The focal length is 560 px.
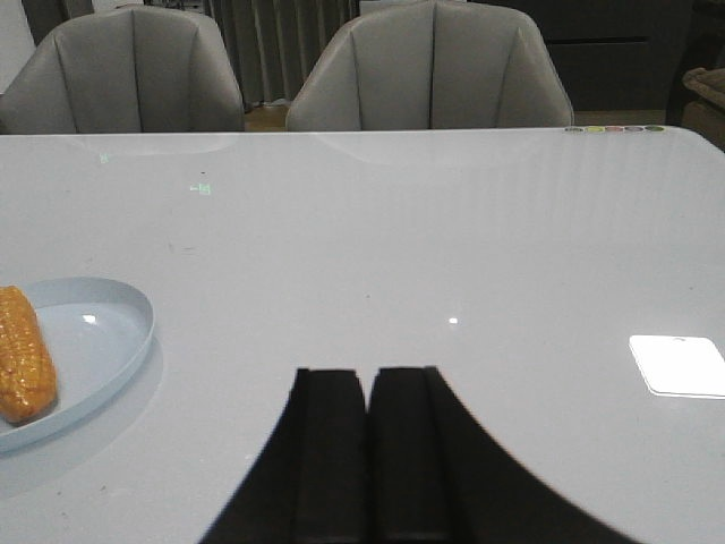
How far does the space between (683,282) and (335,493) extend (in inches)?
18.51

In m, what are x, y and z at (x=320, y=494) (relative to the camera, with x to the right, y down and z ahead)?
(-0.005, 0.031, 0.073)

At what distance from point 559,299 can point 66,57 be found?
3.565ft

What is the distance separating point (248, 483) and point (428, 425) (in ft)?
0.097

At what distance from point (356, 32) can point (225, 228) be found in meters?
0.552

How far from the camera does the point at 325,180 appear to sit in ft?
2.263

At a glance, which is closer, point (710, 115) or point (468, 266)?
point (468, 266)

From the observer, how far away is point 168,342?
0.418 metres

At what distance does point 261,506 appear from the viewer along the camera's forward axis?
0.071m

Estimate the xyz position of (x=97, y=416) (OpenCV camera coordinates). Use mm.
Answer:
(-165, 99, 355)

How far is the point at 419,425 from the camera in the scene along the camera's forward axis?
0.293 ft

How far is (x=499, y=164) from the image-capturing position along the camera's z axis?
71.3 cm

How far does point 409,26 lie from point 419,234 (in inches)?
22.37

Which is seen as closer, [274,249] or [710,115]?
[274,249]

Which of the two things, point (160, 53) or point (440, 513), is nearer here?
point (440, 513)

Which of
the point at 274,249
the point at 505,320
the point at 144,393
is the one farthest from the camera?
the point at 274,249

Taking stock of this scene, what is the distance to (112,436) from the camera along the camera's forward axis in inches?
13.35

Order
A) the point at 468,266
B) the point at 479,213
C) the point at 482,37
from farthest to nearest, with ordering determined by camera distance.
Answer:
1. the point at 482,37
2. the point at 479,213
3. the point at 468,266

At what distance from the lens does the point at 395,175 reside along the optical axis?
69.6 cm

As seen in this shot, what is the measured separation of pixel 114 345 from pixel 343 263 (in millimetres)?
201

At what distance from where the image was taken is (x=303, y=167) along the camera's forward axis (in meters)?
0.733

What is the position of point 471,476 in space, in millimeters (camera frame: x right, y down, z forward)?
(15, 28, 73)

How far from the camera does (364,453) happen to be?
8.3cm
